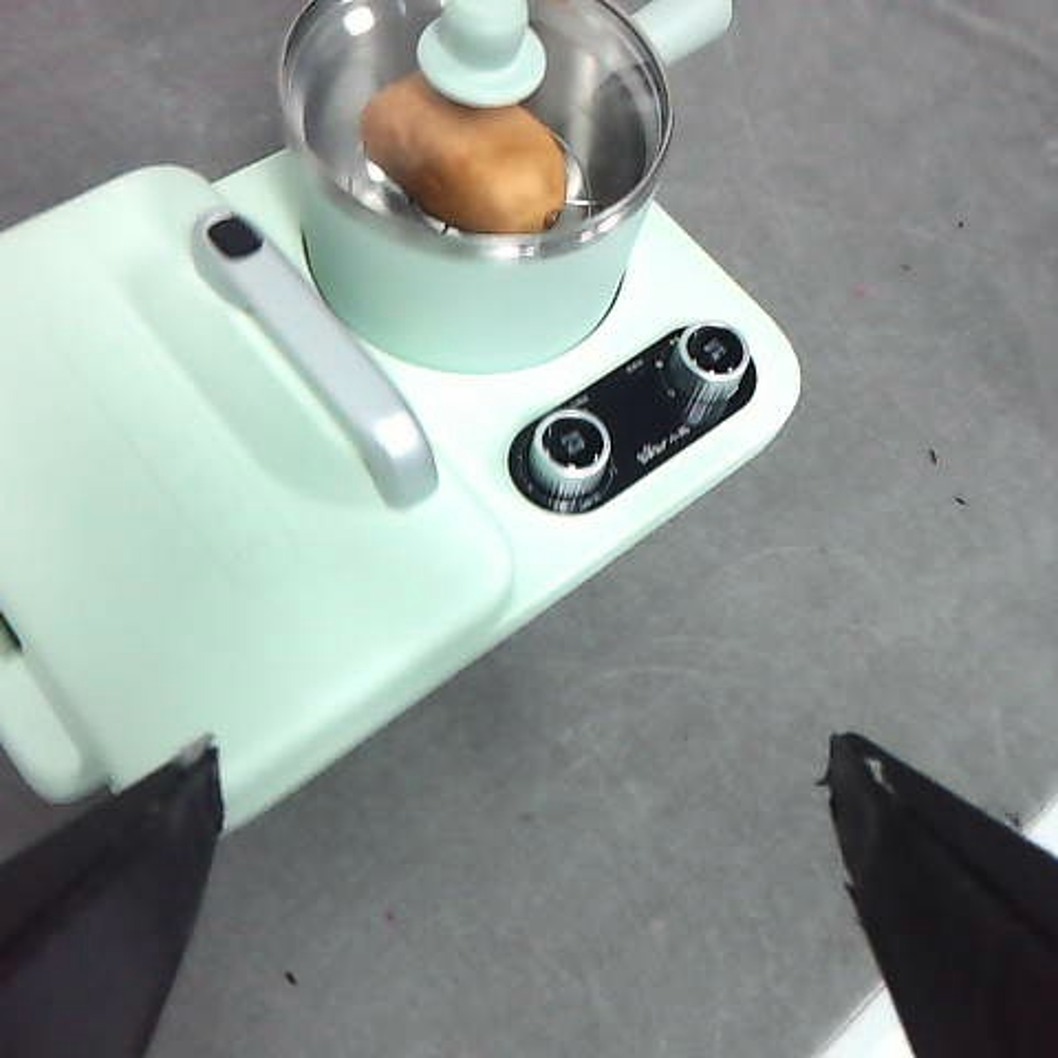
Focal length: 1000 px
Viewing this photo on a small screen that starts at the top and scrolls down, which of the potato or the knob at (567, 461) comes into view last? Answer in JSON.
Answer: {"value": "the knob"}
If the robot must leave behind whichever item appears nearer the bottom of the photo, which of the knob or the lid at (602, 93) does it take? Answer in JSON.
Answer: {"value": "the lid"}
